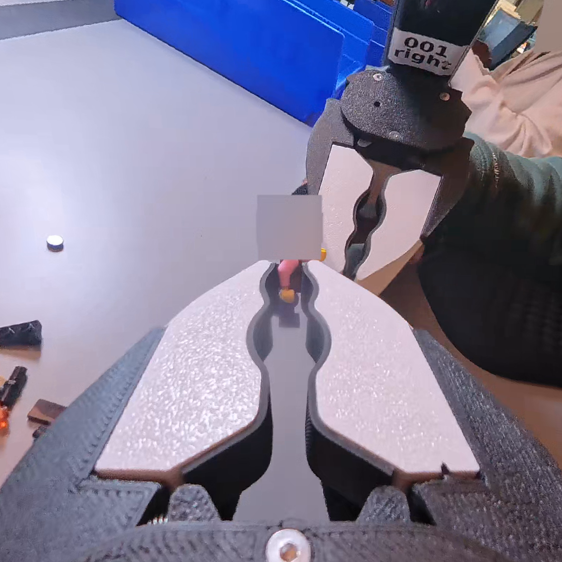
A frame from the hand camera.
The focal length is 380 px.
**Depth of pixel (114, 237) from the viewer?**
Estimated at 9.2in.

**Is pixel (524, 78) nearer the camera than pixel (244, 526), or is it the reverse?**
Pretty sure it's pixel (244, 526).

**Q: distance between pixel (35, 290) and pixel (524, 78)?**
That's roughly 44.8in.

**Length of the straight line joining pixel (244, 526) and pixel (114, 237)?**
Around 8.4in.

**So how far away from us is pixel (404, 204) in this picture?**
It's about 8.1in away.

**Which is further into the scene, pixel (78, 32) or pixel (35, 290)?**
Pixel (78, 32) sits farther back.

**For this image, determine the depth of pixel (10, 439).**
Pixel (10, 439) sits about 5.7in away.

